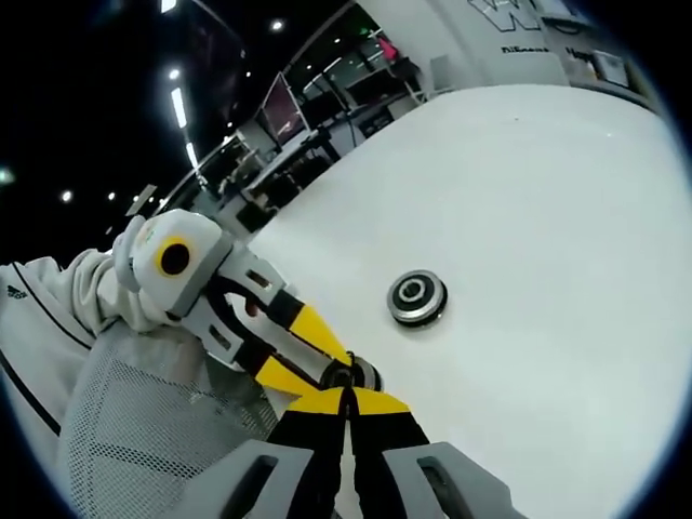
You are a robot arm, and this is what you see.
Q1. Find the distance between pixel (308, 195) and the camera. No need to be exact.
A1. 0.53m

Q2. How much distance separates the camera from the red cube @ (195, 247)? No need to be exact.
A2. I don't see any red cube in this image.

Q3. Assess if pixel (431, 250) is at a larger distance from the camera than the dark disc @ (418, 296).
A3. yes

